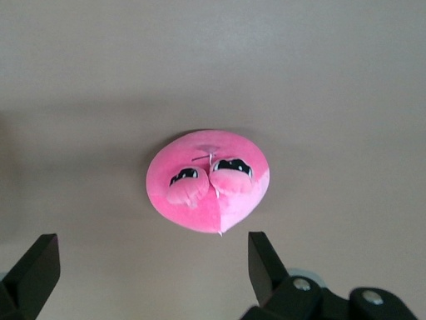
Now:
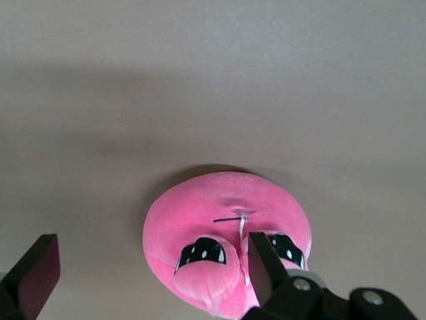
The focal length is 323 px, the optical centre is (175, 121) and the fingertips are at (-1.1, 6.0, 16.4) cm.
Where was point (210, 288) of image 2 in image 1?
[188, 192]
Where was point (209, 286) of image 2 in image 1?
[187, 191]
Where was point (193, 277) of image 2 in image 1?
[177, 189]
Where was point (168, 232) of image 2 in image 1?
[161, 173]
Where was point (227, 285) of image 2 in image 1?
[199, 189]
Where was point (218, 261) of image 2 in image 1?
[192, 177]
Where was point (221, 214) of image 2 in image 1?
[196, 154]
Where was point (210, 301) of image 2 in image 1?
[189, 200]
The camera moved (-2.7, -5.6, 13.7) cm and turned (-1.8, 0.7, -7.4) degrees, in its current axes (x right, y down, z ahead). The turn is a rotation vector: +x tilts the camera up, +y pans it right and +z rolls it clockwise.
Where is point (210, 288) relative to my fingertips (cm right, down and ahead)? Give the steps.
In image 1: (188, 192)
Lens distortion: small
Without the rotation = (188, 192) rotated by (1.8, -0.7, 7.4) degrees = (175, 182)
Parallax in y = 182 − 288 = -106 px
Pixels from centre = 182 − 121 = 61 px
Depth = (focal length × move down − pixels from centre × move ahead) / parallax = (323 × (-5.6) − 61 × 13.7) / (-106) = (-1808.8 − 835.7) / (-106) = -2644.5 / (-106) = 24.9 cm
Right of the camera = (x − centre x) × depth / focal length = (210 − 175) × 24.9 / 323 = 2.7 cm
Down from the camera = (y − centre y) × depth / focal length = (288 − 121) × 24.9 / 323 = 12.9 cm
Offset = (right, down, depth) − fingertips = (2.7, 12.9, 24.9) − (-1.1, 6.0, 16.4) = (3.8, 6.9, 8.5) cm
Between the fingers? no
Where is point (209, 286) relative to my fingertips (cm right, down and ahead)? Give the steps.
In image 1: (187, 191)
Lens distortion: small
Without the rotation = (187, 191) rotated by (1.8, -0.7, 7.4) degrees = (175, 181)
Parallax in y = 181 − 286 = -105 px
Pixels from centre = 181 − 121 = 60 px
Depth = (focal length × move down − pixels from centre × move ahead) / parallax = (323 × (-5.6) − 60 × 13.7) / (-105) = (-1808.8 − 822) / (-105) = -2630.8 / (-105) = 25.1 cm
Right of the camera = (x − centre x) × depth / focal length = (209 − 175) × 25.1 / 323 = 2.6 cm
Down from the camera = (y − centre y) × depth / focal length = (286 − 121) × 25.1 / 323 = 12.8 cm
Offset = (right, down, depth) − fingertips = (2.6, 12.8, 25.1) − (-1.1, 6.0, 16.4) = (3.7, 6.8, 8.7) cm
Between the fingers? no
